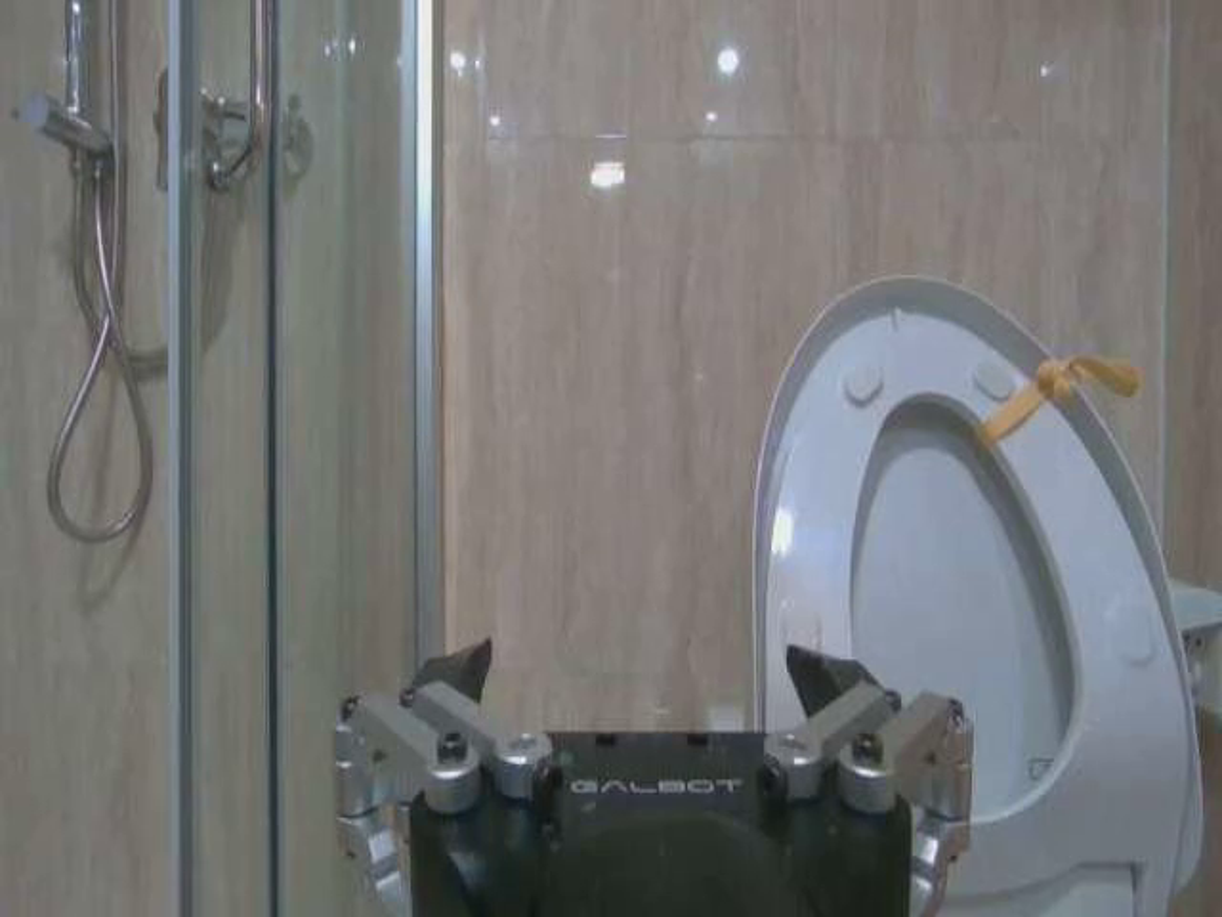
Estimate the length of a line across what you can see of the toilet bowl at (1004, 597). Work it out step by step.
True size: about 37.1 cm
Endpoints: (755, 597), (1167, 597)
Size in pixels = 1167 - 755 = 412 px
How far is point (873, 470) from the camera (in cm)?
63.4
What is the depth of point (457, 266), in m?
0.918
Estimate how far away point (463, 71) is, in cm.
92.2
